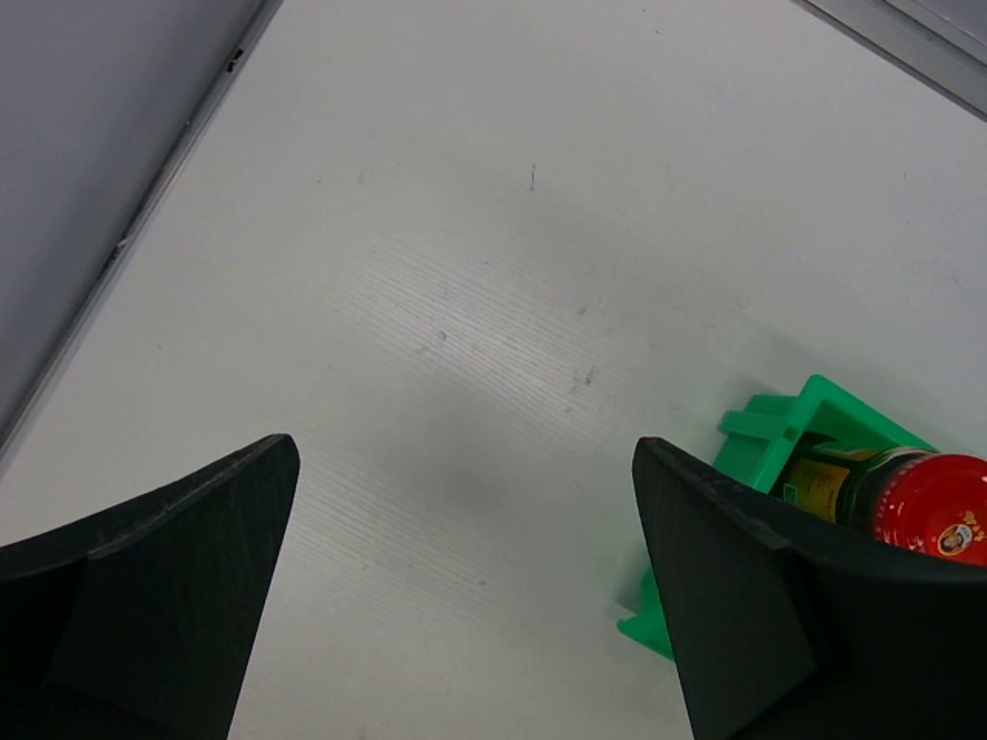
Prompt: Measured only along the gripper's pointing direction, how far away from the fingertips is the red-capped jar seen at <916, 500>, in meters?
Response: 0.040 meters

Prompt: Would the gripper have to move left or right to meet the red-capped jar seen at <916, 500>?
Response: right

